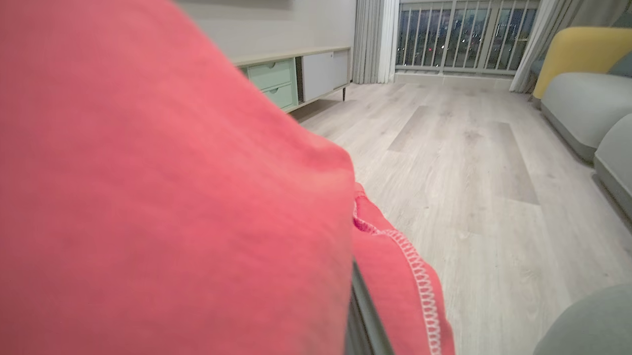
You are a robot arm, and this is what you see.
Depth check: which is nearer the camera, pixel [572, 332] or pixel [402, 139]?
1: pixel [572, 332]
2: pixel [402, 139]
1
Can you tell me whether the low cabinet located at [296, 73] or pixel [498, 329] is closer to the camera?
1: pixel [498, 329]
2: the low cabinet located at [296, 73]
1
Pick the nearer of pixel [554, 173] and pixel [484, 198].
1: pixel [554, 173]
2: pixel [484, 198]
2
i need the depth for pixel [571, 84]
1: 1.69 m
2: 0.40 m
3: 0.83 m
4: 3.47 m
1
